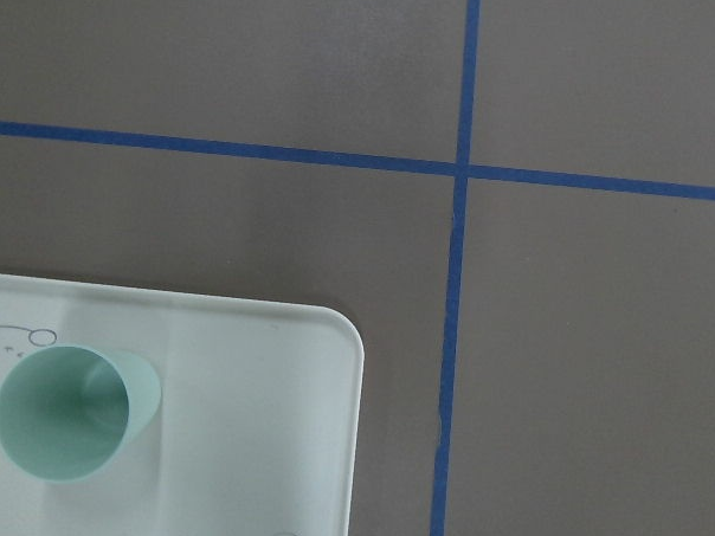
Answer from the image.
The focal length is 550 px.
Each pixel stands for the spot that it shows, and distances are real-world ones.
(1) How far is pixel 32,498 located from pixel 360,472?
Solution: 0.229 m
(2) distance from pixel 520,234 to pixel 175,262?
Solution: 0.255 m
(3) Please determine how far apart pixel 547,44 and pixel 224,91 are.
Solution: 0.249 m
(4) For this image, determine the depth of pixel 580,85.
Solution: 0.418 m
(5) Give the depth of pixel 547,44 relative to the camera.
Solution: 0.420 m
